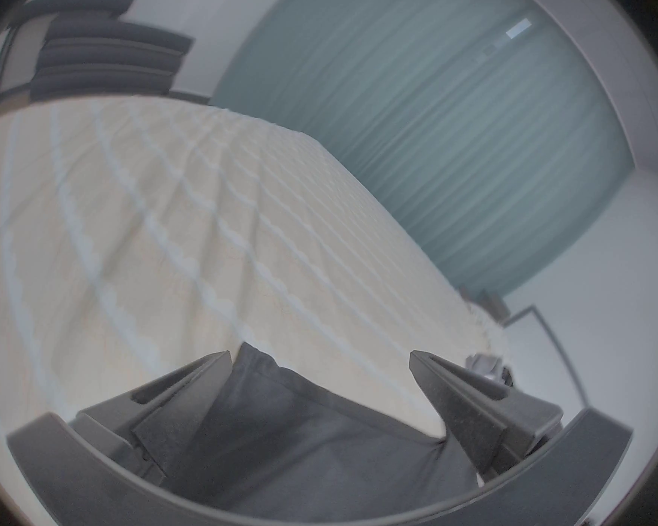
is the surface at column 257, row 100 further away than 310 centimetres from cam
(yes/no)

no

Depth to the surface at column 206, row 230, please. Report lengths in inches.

about 8.0 inches

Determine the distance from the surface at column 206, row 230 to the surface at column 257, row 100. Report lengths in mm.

about 1933 millimetres

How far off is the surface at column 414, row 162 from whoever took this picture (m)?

about 1.269 metres

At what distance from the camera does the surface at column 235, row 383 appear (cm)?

about 13.0 centimetres

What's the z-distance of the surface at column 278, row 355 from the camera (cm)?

about 18.1 centimetres

